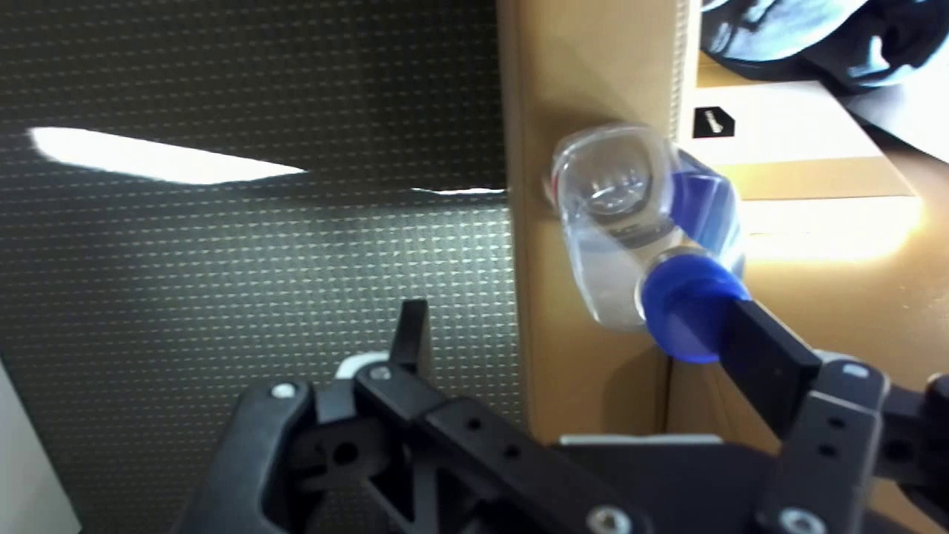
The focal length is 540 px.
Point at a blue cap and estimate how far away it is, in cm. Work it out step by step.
Location: (690, 286)
Opposite edges: (664, 350), (714, 259)
Apparent size = sqrt((714 - 664)^2 + (350 - 259)^2) = 104 px
Real size: about 3.2 cm
Distance = focal length * real size / apparent size = 540 * 3.2 / 104 = 16.6 cm
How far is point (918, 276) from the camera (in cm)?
35.1
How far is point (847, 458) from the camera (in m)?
0.09
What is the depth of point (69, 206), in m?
1.05
